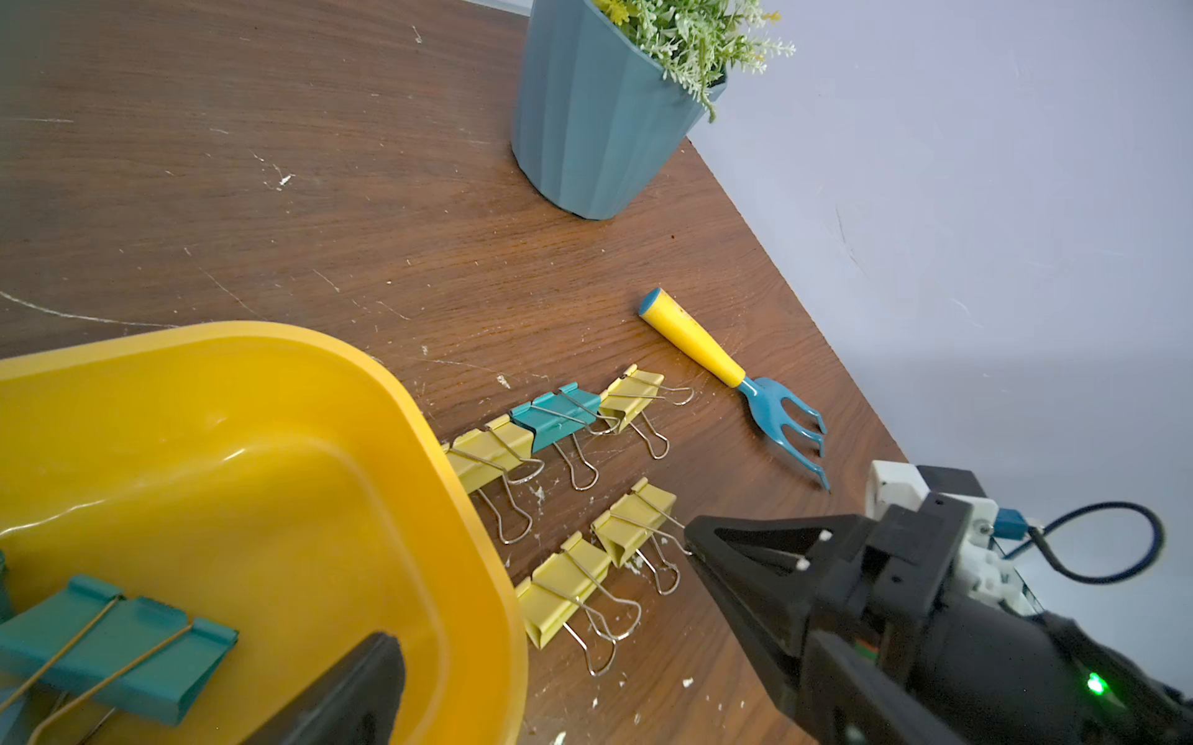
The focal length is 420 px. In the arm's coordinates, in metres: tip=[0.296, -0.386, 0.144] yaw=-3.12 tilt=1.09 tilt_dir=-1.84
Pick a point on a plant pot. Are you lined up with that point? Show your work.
Plant pot: pixel (603, 120)
Spot straight below the gripper: (516, 653)
Gap right in the image ≈ 0.020 m
Gap up in the image ≈ 0.276 m
Image right, in the arm's axes = (cos(yaw), sin(yaw)) = (cos(-3.12), sin(-3.12)) = (-1.000, -0.022)
Image up, in the arm's axes = (-sin(yaw), cos(yaw)) = (0.022, -1.000)
Move = gap right × image right + gap up × image up = 0.020 × (-1.000, -0.022) + 0.276 × (0.022, -1.000) = (-0.014, -0.276) m
Target = tip + move = (0.296, -0.386) + (-0.014, -0.276) = (0.282, -0.662) m
Distance to move = √((-0.014)² + (-0.276)²) = 0.276 m
Lined up (within 0.02 m)? 0.276 ≥ 0.02, so no
